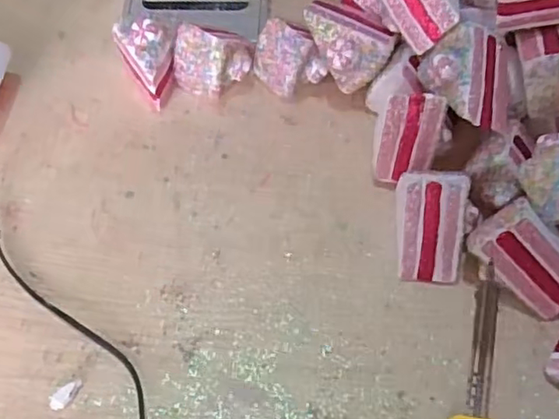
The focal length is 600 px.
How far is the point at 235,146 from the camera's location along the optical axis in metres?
0.567

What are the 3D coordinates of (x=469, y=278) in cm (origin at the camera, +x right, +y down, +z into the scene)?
(15.7, 5.7, 49.6)

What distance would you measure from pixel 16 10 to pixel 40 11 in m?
0.026

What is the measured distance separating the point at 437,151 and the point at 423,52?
3.50 inches

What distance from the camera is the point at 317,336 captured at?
1.561ft

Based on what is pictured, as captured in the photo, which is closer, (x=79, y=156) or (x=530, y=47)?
(x=530, y=47)

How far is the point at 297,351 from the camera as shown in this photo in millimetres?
468

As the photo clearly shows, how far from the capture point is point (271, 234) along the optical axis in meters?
0.518

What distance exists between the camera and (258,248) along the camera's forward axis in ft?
1.678

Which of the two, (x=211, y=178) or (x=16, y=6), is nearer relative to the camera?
(x=211, y=178)

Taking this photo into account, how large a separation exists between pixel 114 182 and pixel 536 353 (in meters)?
0.385

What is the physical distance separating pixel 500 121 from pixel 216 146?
0.255m

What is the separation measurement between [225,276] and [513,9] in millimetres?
318

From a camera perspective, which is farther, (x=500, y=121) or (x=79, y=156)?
(x=79, y=156)

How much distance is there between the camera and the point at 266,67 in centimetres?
58.5

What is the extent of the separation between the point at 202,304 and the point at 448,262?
204mm

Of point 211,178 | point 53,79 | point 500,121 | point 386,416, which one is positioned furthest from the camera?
point 53,79

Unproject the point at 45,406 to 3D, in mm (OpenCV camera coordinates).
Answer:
(-172, 144, 439)

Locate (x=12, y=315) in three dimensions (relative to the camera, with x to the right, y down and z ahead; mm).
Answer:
(-213, 85, 476)

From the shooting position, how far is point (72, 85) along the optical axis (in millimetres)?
600

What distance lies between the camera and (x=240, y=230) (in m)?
0.521

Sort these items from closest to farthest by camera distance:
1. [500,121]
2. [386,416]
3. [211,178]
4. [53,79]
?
[386,416] < [500,121] < [211,178] < [53,79]

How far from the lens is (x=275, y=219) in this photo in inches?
20.75
